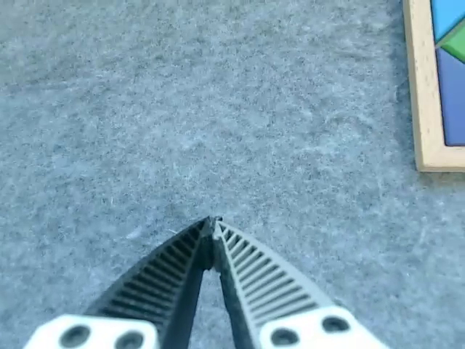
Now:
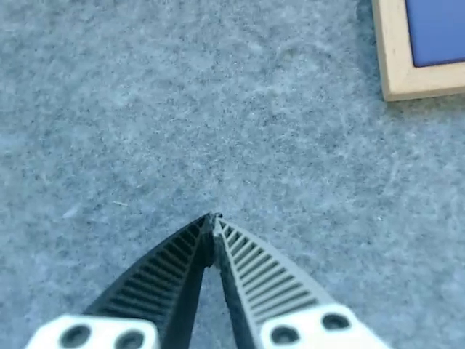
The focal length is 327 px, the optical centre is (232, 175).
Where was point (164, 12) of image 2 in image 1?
[232, 76]
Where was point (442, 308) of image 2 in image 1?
out of view
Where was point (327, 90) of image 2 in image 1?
[367, 156]
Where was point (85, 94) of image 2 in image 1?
[156, 135]
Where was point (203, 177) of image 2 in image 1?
[250, 218]
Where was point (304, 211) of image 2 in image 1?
[338, 259]
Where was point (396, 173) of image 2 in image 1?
[424, 235]
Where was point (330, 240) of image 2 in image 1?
[361, 289]
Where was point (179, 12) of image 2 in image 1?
[244, 77]
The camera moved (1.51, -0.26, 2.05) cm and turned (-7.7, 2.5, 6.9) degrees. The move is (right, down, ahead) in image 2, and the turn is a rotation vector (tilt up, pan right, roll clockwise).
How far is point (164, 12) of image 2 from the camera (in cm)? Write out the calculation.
Match in image 1: (232, 76)
Lens distortion: small
With the camera's turn undone = (232, 76) rotated by (7.7, -2.5, -6.9) degrees = (202, 27)
Shift in x = 202 − 164 = 38 px
Pixels from centre = 202 − 232 = -30 px
Depth = (focal length × move right − pixels from centre × move ahead) ÷ shift = (327 × 1.51 − (-30) × 2.05) ÷ 38 = (493.77 − (-61.5)) ÷ 38 = 555.27 ÷ 38 = 14.6 cm
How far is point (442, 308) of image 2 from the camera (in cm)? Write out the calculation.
Match in image 1: out of view, so can't triangulate
Depth by eye ≈ 11.9 cm
